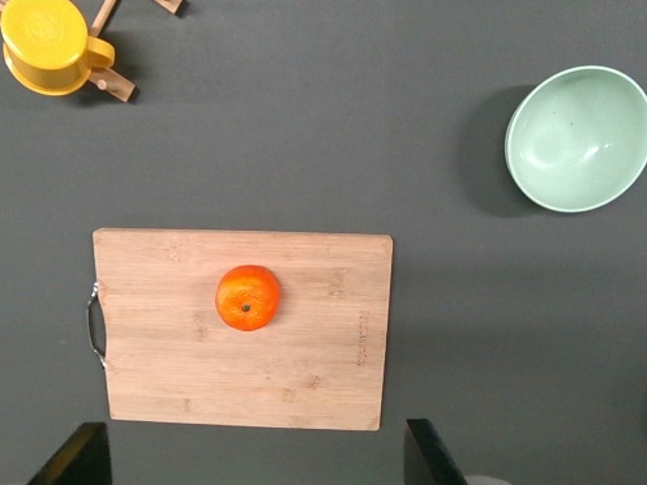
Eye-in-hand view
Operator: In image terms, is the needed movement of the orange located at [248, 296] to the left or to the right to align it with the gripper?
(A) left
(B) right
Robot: B
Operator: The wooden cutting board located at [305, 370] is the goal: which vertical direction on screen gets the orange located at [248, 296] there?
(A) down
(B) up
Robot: A
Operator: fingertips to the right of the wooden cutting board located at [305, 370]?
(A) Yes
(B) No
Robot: B
